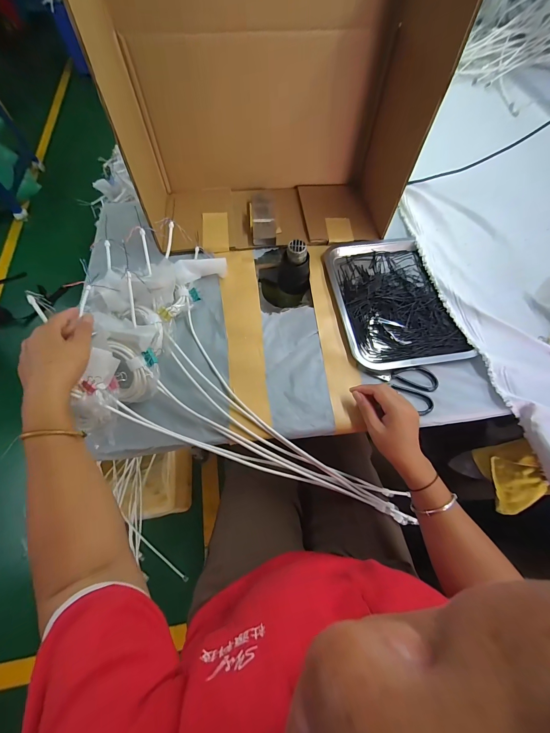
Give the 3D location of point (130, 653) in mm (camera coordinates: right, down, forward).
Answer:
(-106, 211, 220)

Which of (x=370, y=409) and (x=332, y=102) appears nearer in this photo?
(x=370, y=409)

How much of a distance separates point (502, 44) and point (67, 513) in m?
1.682

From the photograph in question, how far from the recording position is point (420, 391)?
0.499 meters

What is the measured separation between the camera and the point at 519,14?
1.067m

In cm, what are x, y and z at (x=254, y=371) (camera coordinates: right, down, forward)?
(-3.6, 0.9, 51.9)

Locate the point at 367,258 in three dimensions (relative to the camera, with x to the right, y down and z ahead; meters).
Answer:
(0.198, -0.232, 0.641)

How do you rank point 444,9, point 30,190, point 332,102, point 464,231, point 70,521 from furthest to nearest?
point 30,190 > point 464,231 > point 332,102 > point 444,9 > point 70,521

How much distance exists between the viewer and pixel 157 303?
500 millimetres

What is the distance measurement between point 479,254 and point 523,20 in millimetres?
1148

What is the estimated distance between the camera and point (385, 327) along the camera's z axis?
0.551 meters

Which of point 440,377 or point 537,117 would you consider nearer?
point 440,377

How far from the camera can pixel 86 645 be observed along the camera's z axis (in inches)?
9.18

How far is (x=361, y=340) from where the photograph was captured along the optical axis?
55.0cm

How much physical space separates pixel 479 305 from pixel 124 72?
745mm

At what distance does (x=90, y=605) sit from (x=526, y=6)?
1953mm

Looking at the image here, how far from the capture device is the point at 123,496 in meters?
0.866

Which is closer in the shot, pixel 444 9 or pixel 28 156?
pixel 444 9

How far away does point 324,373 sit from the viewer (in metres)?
0.518

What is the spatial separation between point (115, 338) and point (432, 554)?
1.818 feet

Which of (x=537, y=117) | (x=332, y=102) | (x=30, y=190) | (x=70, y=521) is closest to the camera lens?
(x=70, y=521)

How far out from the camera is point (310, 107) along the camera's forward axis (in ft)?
2.042

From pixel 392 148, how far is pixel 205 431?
620 millimetres
